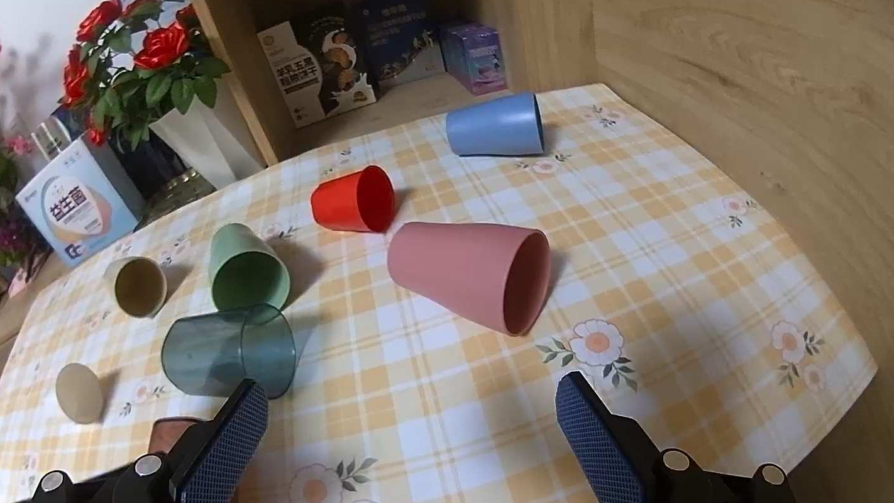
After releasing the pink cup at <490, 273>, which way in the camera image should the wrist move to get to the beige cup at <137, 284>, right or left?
left

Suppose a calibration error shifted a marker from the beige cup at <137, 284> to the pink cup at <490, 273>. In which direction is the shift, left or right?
right

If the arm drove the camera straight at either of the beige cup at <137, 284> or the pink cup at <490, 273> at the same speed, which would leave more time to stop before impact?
the beige cup

